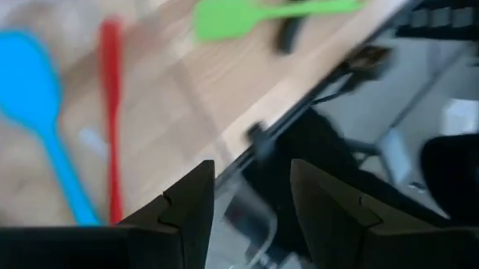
> If a box is put right beside the black-handled knife at column 292, row 25 on its right-hand side in the picture, is it horizontally closer to the blue spatula at column 9, row 57 than the black-handled knife at column 292, row 25 is?
1: no
2: yes
1
> If every pixel's y is replaced by the image height minus y, which side of the blue spatula at column 9, row 57 does the black-handled knife at column 292, row 25 land on, left or right?
1: left
2: right
2
> If this were one lens of a stereo pair, which would show the larger disparity between left and right images: the blue spatula at column 9, row 57 or the black-handled knife at column 292, row 25?
1: the blue spatula
2: the black-handled knife
1
> A rope from the camera is just long enough to reach the black-handled knife at column 292, row 25. Would it reach the blue spatula at column 9, row 57 too?
1: yes
2: no
1
